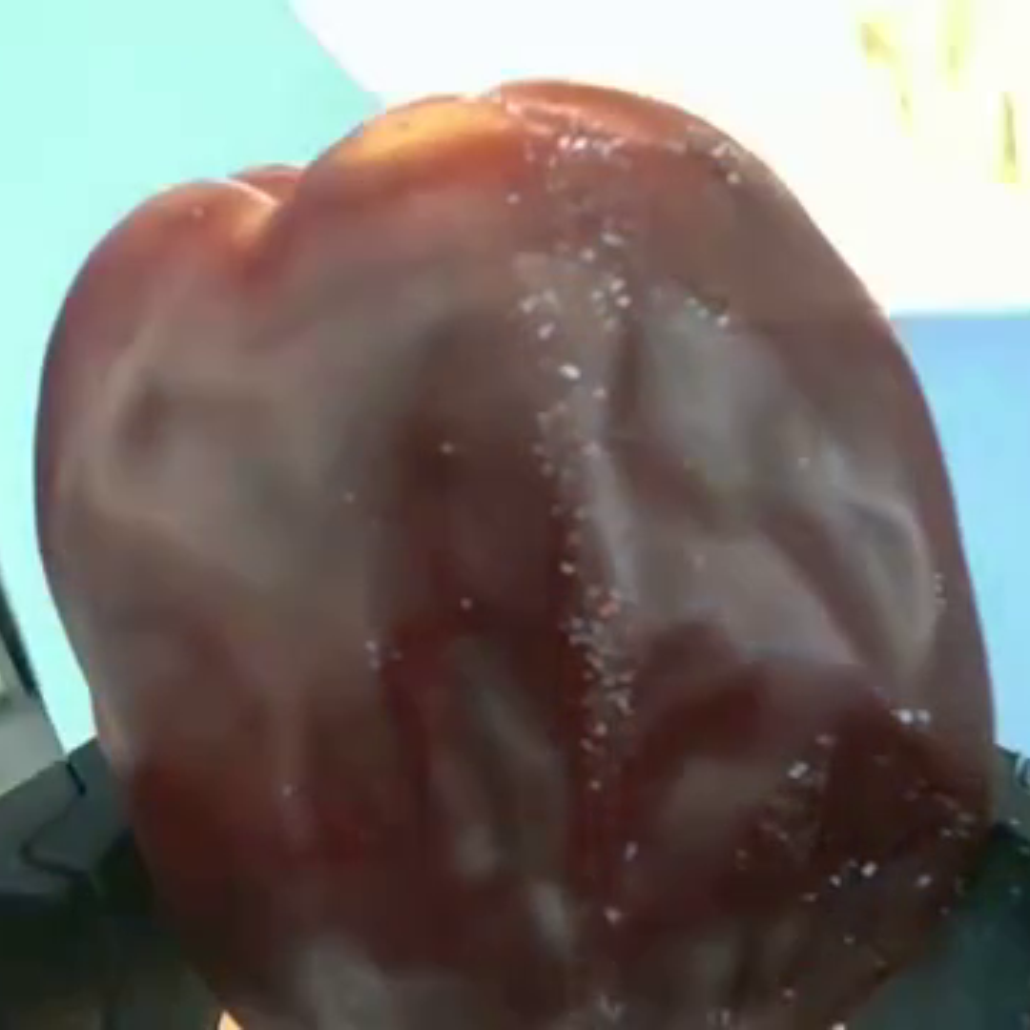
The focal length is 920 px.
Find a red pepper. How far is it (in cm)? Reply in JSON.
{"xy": [527, 573], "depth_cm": 6.1}
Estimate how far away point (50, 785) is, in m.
0.069
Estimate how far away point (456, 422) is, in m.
0.062
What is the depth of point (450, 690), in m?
0.062
